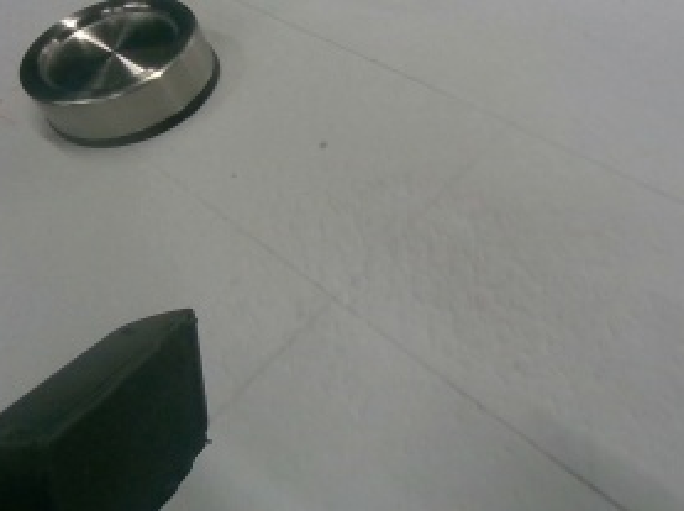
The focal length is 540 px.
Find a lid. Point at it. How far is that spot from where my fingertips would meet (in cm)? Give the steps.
Where the fingertips would meet: at (458, 327), depth ≈ 11.2 cm
Lid: at (119, 70), depth ≈ 20.6 cm
Forward = object depth − fingertip depth = 20.6 − 11.2 = 9.4 cm
Right of the fingertips ≈ -12.4 cm
Down from the fingertips ≈ -9.4 cm
Distance = √(forward² + right² + down²) = √(9.4² + (-12.4)² + (-9.4)²) = 18.2 cm
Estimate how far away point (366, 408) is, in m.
0.145
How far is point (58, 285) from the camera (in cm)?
17.6
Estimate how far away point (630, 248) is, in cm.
16.5
